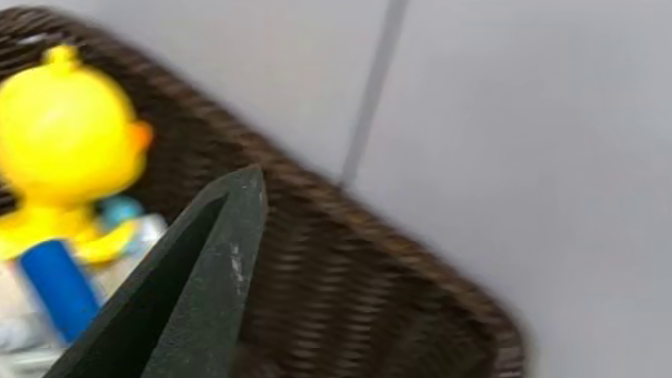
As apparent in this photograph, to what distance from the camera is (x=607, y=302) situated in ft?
0.870

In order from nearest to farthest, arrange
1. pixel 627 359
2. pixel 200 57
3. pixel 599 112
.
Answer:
pixel 599 112 < pixel 627 359 < pixel 200 57

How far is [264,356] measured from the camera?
1.183ft

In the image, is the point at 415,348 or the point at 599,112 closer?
the point at 599,112

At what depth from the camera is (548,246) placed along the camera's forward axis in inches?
10.71

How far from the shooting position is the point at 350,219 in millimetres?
310

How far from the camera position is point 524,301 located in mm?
290

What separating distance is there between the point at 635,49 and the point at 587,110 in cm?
2.8

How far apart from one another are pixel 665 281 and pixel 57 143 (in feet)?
0.764

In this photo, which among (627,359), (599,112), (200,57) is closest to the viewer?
(599,112)

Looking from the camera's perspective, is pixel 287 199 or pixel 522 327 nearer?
pixel 522 327

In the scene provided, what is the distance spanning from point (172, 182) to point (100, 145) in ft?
0.229

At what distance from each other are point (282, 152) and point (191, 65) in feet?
0.221

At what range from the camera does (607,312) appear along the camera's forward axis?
10.52 inches

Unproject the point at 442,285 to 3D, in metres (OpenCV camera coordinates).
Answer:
(0.044, 0.039, 0.290)

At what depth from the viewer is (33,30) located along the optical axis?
1.203 ft

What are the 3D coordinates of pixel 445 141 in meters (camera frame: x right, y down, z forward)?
(0.044, -0.019, 0.283)

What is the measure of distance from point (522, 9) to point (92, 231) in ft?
0.658

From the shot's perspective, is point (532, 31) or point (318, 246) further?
point (318, 246)

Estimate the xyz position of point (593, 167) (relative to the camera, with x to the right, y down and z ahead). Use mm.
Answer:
(92, -8, 247)

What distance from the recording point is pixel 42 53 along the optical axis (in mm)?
374

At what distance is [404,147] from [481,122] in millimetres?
39

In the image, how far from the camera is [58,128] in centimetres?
29.0
